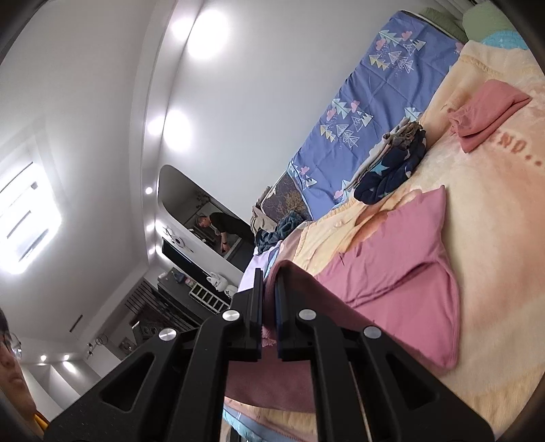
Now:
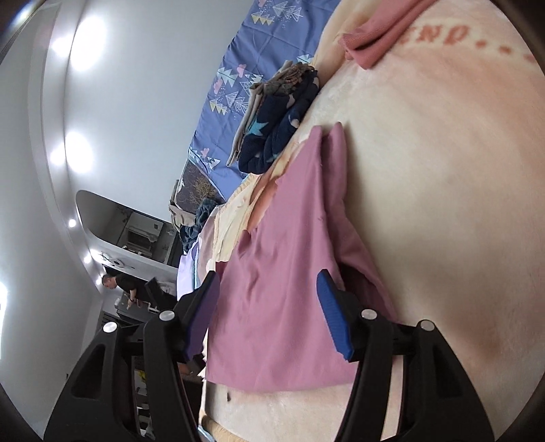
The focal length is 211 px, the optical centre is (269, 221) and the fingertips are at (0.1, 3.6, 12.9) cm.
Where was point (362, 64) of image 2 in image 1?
[464, 148]
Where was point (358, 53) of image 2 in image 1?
[464, 140]
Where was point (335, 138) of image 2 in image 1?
[440, 196]
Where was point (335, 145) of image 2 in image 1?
[440, 202]
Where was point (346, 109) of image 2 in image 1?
[448, 176]
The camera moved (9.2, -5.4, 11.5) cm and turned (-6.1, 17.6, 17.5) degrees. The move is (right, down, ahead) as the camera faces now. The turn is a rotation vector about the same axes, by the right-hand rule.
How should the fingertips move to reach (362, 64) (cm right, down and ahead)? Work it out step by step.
In image 1: (464, 148)
Lens distortion: too large to triangulate
Depth ≈ 17.3 cm
Right of the camera ≈ 10.7 cm
Down from the camera ≈ -18.0 cm
From the fingertips = (right, down, depth) - fingertips = (10.7, -18.0, 17.3) - (0.1, 3.6, 12.9) = (10.6, -21.6, 4.4) cm
Is that point where the fingertips would close? no
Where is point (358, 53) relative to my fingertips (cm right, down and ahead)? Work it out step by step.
In image 1: (464, 140)
Lens distortion: too large to triangulate
Depth ≈ 16.9 cm
Right of the camera ≈ 10.4 cm
Down from the camera ≈ -19.5 cm
From the fingertips = (right, down, depth) - fingertips = (10.4, -19.5, 16.9) - (0.1, 3.6, 12.9) = (10.3, -23.1, 4.0) cm
Is that point where the fingertips would close? no
